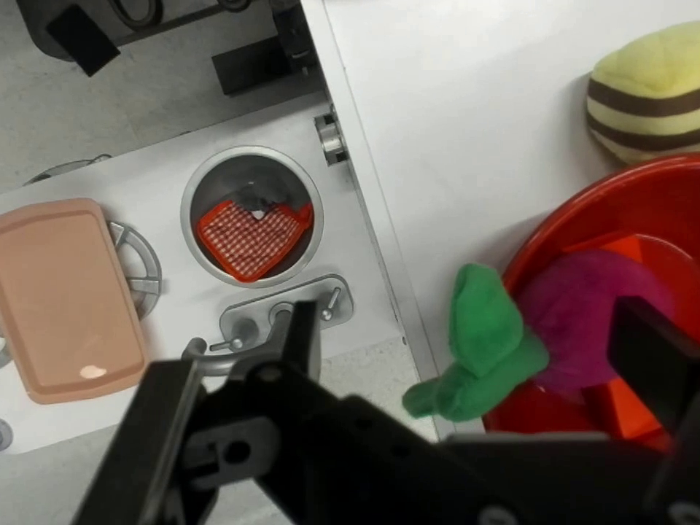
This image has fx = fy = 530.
Is the width of the pink tray near <57, 299> under 30 cm?
Options: Yes | No
Answer: Yes
To reach the red checked pot holder near <251, 240>, does the purple toy need to go left or right, judging by the image?
Options: left | right
Answer: left
which way does the round sink near <186, 211> need to move to get to the purple toy? left or right?
Options: left | right
Answer: right
Against the pink tray near <57, 299>, is the purple toy positioned right or left in this shot?
Options: right | left
Answer: right
When the round sink near <186, 211> is moved to the purple toy, is the motion up or down in the image?
Options: down | up
Answer: down
Tell me whether the pink tray near <57, 299> has to head closer to the camera or farther from the camera to reach the purple toy.
Options: farther | closer
Answer: closer
Answer farther or closer: relative to the camera, which way must the purple toy move to reach the red checked pot holder near <251, 240>?
Options: closer | farther
Answer: farther
